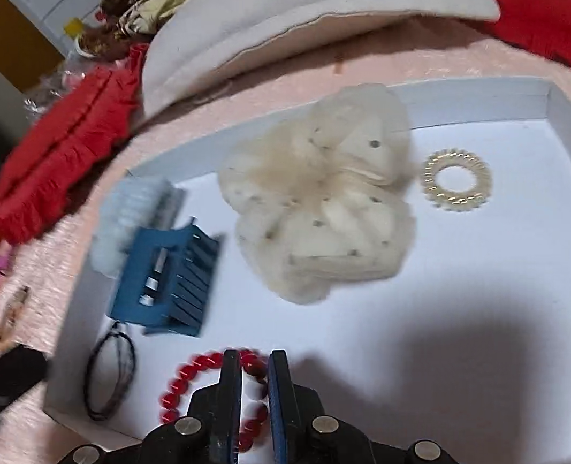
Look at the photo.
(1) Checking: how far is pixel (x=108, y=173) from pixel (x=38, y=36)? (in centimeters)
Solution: 112.4 centimeters
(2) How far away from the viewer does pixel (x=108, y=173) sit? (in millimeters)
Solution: 316 millimeters
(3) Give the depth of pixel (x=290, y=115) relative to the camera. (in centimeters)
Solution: 20.4 centimeters
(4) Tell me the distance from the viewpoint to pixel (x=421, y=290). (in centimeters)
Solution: 14.0 centimeters
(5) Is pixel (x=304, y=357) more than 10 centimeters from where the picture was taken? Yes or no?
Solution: yes
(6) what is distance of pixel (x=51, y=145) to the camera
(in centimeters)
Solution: 31.1 centimeters
